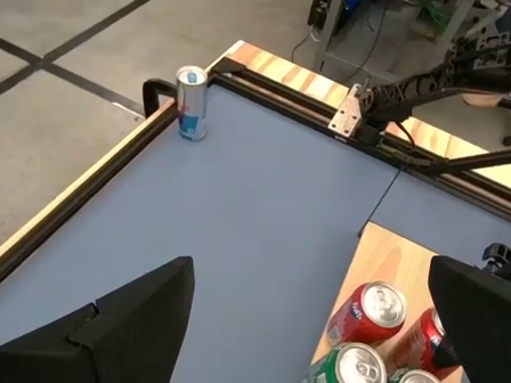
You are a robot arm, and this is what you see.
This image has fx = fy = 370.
Prompt: Check whether the red can at pixel column 367, row 320 sits less than 40 centimetres away from the jaw tips.
Response: Yes.

Prompt: How far do I need to slide sideways to line up with the green can at pixel column 345, row 381 (centimeters)?
Response: Right by 5.3 centimetres.

Prompt: Would a 12 centimetres advance of the TCP along its approach vector fall short of the green can at pixel column 345, row 381?
Response: Yes.

Prompt: Point the gripper at the green can at pixel column 345, row 381: going by the camera picture, up or down?
Response: Down.

